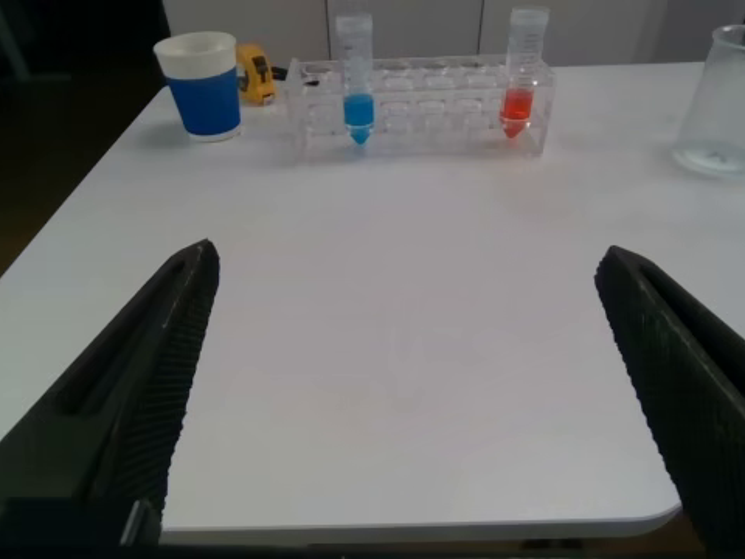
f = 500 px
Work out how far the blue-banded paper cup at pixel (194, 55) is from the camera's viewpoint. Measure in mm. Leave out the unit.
459

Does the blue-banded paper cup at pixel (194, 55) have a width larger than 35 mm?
Yes.

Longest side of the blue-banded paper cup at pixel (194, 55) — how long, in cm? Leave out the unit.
10.6

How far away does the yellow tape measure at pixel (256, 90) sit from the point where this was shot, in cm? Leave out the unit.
58.6

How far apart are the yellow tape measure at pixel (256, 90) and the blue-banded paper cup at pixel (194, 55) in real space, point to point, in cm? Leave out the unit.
13.1

